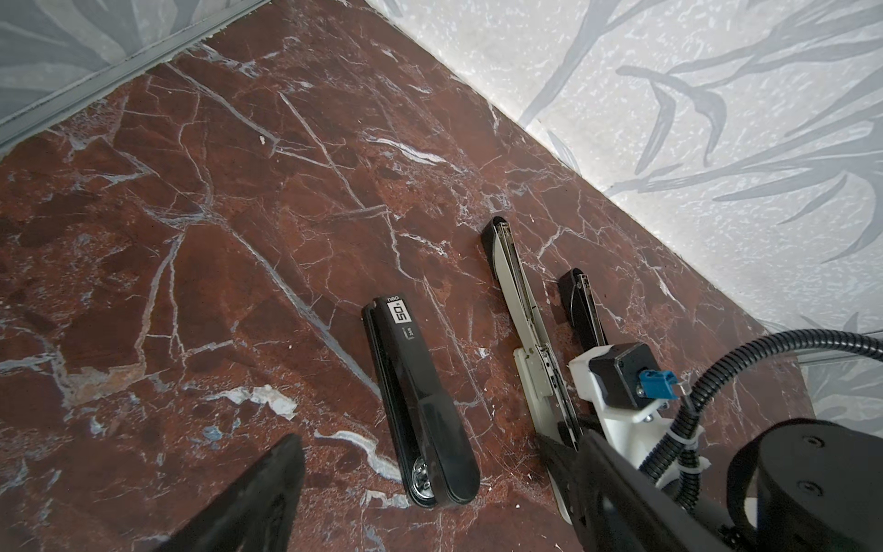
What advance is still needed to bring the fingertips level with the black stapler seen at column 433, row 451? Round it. Approximately 3 inches
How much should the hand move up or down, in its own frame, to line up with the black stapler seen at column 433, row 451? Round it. Down by 4 inches
